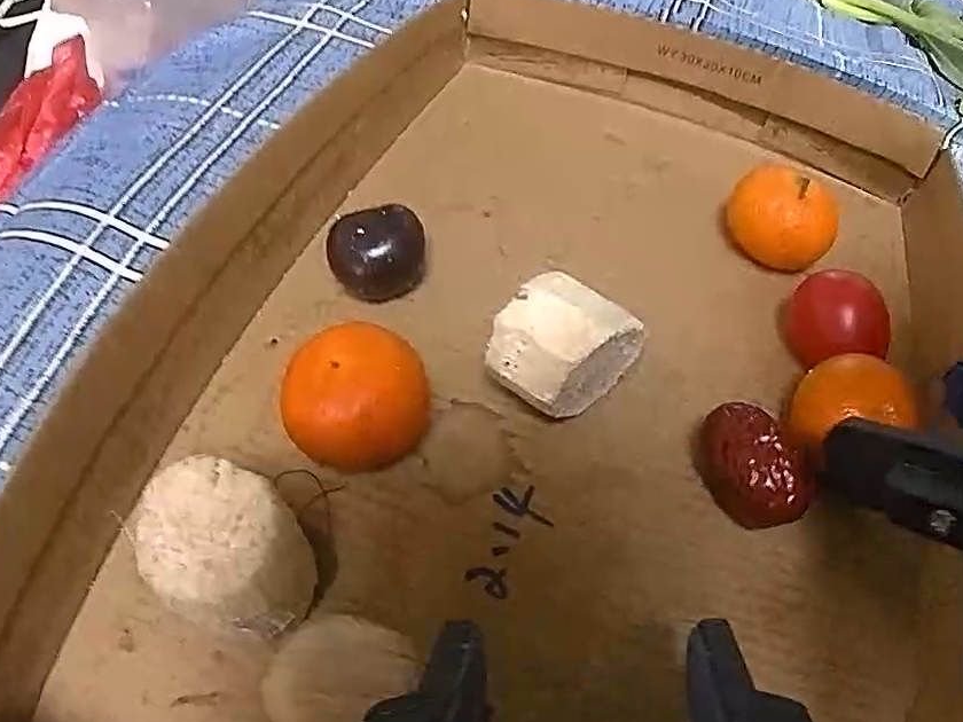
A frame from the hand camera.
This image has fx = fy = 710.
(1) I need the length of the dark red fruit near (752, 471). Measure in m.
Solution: 0.032
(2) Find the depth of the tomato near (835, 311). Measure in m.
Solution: 0.183
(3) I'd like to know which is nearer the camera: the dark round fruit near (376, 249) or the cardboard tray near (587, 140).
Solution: dark round fruit
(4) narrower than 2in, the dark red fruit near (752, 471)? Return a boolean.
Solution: true
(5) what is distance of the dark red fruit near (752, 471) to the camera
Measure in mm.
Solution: 159
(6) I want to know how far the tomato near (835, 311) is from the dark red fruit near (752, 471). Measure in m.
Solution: 0.058
